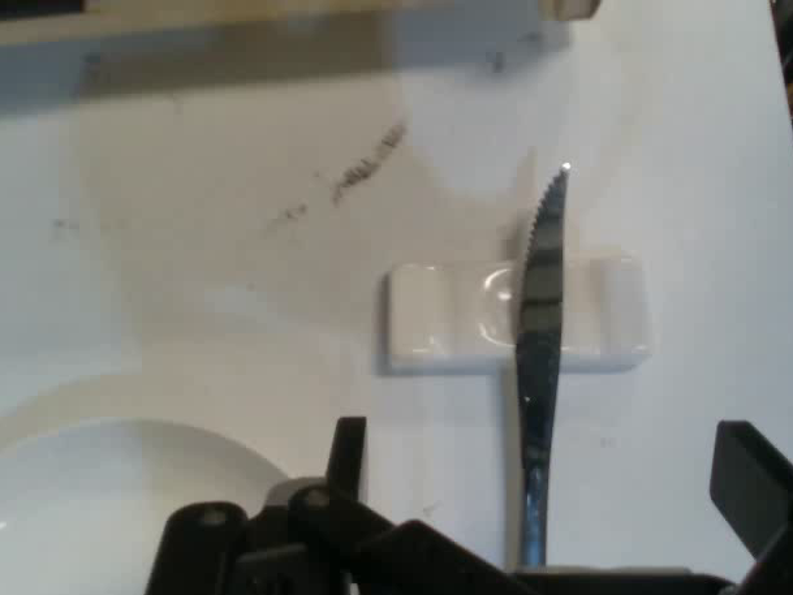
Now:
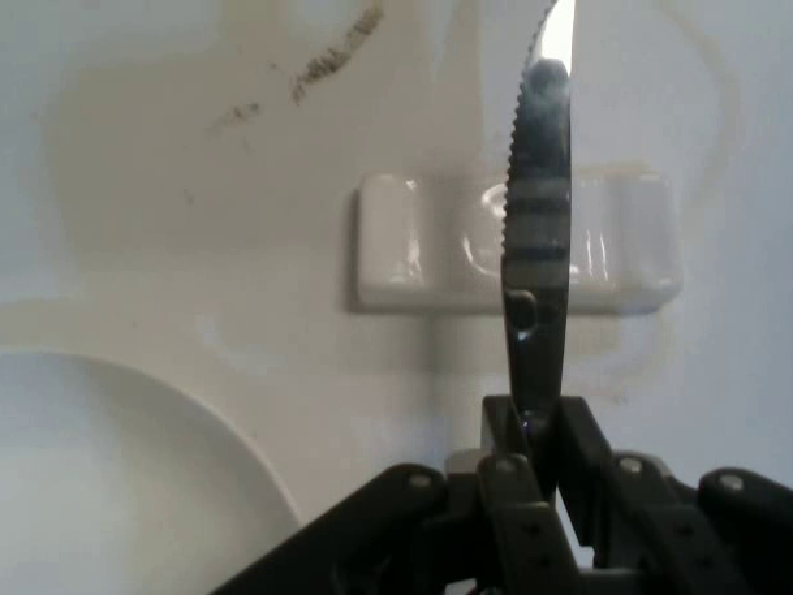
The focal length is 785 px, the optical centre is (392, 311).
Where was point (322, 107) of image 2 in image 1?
[356, 207]
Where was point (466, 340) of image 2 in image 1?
[477, 396]
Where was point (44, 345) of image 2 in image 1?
[136, 406]
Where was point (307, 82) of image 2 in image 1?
[345, 187]
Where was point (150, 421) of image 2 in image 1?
[224, 467]
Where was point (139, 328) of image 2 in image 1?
[212, 390]
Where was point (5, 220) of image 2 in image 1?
[103, 304]
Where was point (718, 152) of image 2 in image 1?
[681, 238]
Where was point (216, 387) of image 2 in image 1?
[275, 438]
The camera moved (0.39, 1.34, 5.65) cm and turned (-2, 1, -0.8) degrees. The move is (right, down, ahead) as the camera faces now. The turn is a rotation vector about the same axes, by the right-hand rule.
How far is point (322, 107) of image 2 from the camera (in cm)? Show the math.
In image 1: (356, 207)
Lens distortion: small
Without the rotation = (356, 207) rotated by (2, -1, 0.8) degrees = (344, 178)
Parallax in y = 178 - 107 = 71 px
Pixels from centre = 178 - 311 = -133 px
Depth = (focal length * move down - pixels from centre * move ahead) / parallax = (785 * 1.34 - (-133) * 5.65) / 71 = (1051.9 - (-751.45)) / 71 = 1803.35 / 71 = 25.4 cm
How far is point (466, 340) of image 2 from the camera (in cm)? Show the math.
In image 1: (477, 396)
Lens distortion: small
Without the rotation = (477, 396) rotated by (2, -1, 0.8) degrees = (462, 369)
Parallax in y = 369 - 340 = 29 px
Pixels from centre = 369 - 311 = 58 px
Depth = (focal length * move down - pixels from centre * move ahead) / parallax = (785 * 1.34 - 58 * 5.65) / 29 = (1051.9 - 327.7) / 29 = 724.2 / 29 = 25.0 cm
